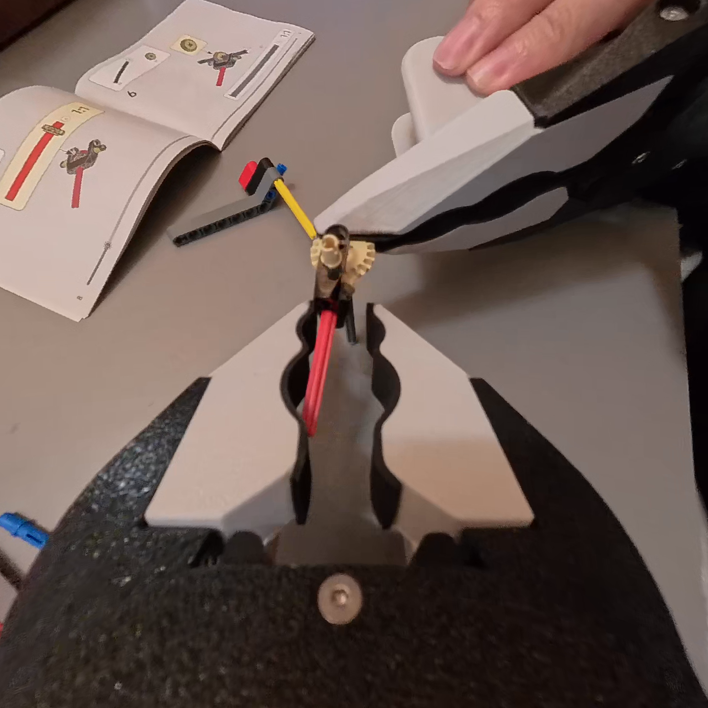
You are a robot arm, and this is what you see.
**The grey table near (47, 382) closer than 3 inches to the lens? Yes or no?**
no

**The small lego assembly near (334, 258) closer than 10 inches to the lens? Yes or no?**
yes

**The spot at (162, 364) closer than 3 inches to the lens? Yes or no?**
no

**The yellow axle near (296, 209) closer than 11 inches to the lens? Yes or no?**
yes

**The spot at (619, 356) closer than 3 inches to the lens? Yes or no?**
no

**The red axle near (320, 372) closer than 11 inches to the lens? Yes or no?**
yes

